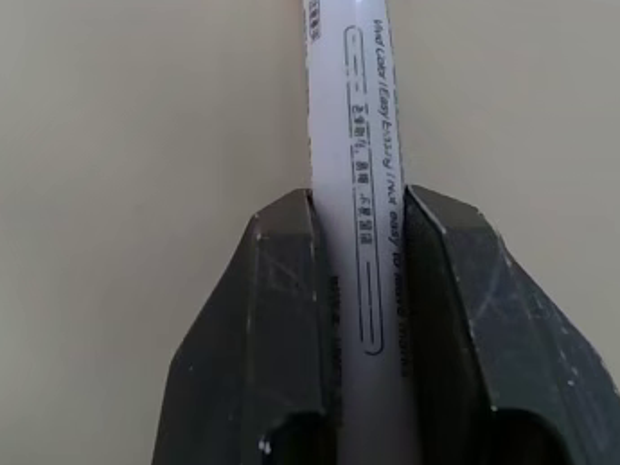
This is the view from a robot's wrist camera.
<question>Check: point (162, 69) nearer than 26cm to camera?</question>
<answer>yes</answer>
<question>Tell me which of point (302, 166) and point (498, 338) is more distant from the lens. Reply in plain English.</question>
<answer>Of point (302, 166) and point (498, 338), the one with the larger depth is point (302, 166).</answer>
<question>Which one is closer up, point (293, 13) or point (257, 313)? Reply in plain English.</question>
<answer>Between point (293, 13) and point (257, 313), the one more in the foreground is point (257, 313).</answer>
